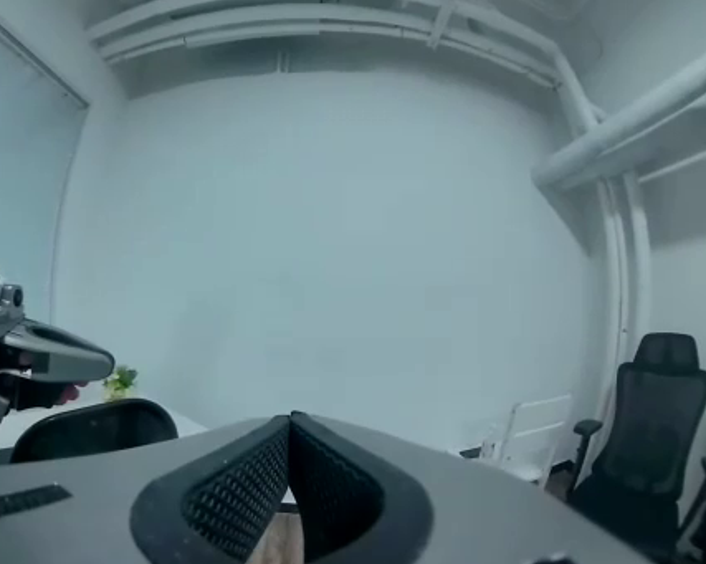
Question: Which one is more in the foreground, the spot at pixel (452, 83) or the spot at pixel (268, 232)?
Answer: spot at pixel (268, 232)

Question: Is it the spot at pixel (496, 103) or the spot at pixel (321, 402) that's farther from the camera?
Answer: spot at pixel (496, 103)

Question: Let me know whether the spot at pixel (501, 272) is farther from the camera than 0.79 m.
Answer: Yes

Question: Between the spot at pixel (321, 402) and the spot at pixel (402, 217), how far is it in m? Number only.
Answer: 1.04

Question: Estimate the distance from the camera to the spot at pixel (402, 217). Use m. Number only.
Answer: 1.31

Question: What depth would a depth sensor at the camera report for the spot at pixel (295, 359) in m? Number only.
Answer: 1.17

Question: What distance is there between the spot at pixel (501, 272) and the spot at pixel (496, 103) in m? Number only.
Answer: 1.21

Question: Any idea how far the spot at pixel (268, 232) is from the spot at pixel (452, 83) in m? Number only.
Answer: 1.61

